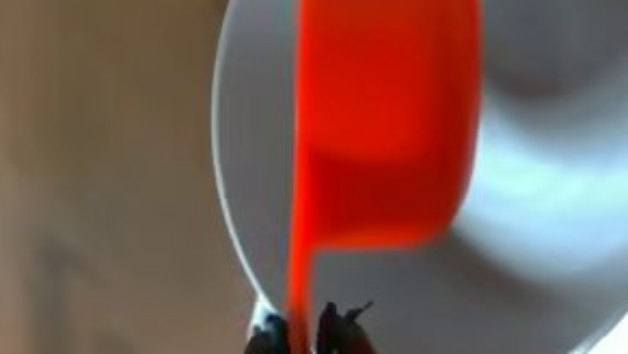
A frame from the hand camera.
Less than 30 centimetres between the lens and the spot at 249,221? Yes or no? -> yes
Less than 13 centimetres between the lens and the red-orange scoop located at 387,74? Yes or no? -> yes
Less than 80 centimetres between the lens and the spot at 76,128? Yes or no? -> yes
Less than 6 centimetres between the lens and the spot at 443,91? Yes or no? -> no
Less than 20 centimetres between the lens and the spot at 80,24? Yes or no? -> no
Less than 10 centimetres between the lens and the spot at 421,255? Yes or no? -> no
